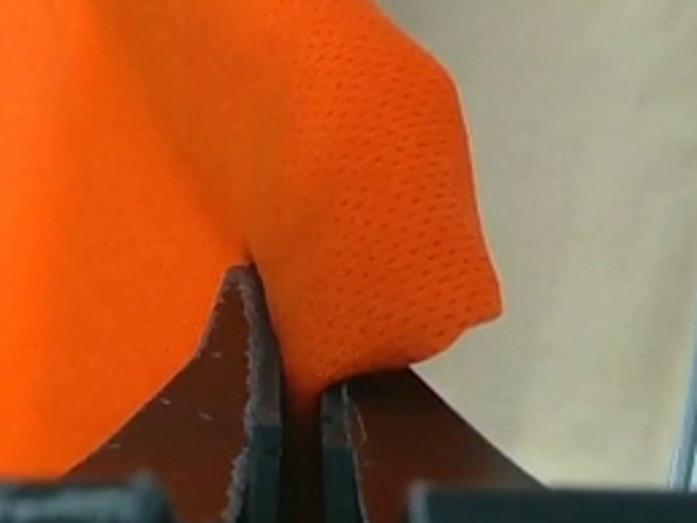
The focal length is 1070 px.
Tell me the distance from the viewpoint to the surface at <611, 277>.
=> 33.5 centimetres
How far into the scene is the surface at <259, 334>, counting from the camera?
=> 11.5 centimetres
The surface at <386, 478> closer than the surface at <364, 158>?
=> yep
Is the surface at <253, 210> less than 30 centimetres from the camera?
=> yep
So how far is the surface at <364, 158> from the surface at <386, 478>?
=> 4.4 centimetres
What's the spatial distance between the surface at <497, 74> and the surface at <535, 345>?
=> 8.3 centimetres
